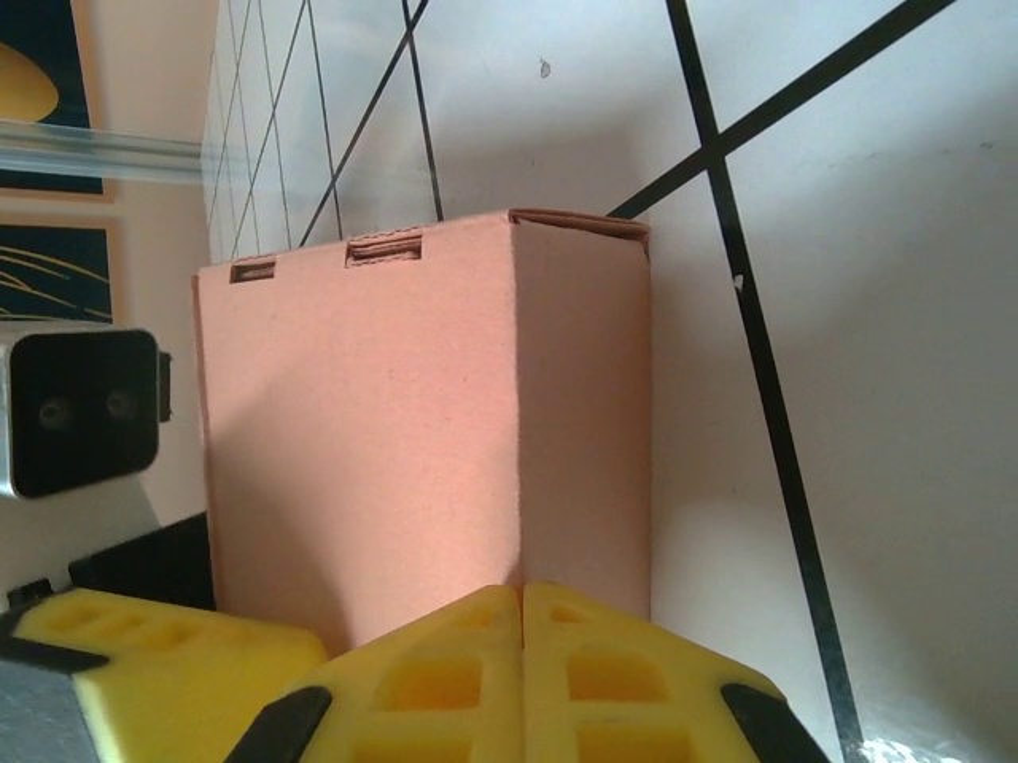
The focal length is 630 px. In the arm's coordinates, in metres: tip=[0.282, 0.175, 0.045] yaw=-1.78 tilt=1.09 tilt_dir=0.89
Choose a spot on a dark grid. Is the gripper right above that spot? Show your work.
Dark grid: at (708, 159)
Where the gripper would land: (700, 573)
Offset right in the image ≈ 0.004 m
Offset up in the image ≈ 0.070 m
Image right, in the arm's axes = (cos(yaw), sin(yaw)) = (cos(-1.78), sin(-1.78)) = (-0.208, -0.978)
Image up, in the arm's axes = (-sin(yaw), cos(yaw)) = (0.978, -0.208)
Move = offset right × image right + offset up × image up = 0.004 × (-0.208, -0.978) + 0.070 × (0.978, -0.208) = (0.068, -0.018) m
Goal = tip + move = (0.282, 0.175) + (0.068, -0.018) = (0.350, 0.157) m
Length of the move = √(0.068² + (-0.018)²) = 0.070 m
Lined up (within 0.02 m)? 0.070 ≥ 0.02, so no
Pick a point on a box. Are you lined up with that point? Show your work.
Box: at (425, 396)
Where the gripper would land: (700, 573)
Offset right in the image ≈ -0.025 m
Offset up in the image ≈ 0.032 m
Image right, in the arm's axes = (cos(yaw), sin(yaw)) = (cos(-1.78), sin(-1.78)) = (-0.208, -0.978)
Image up, in the arm's axes = (-sin(yaw), cos(yaw)) = (0.978, -0.208)
Move = offset right × image right + offset up × image up = -0.025 × (-0.208, -0.978) + 0.032 × (0.978, -0.208) = (0.036, 0.018) m
Goal = tip + move = (0.282, 0.175) + (0.036, 0.018) = (0.318, 0.193) m
Length of the move = √(0.036² + 0.018²) = 0.040 m
Lined up (within 0.02 m)? 0.040 ≥ 0.02, so no
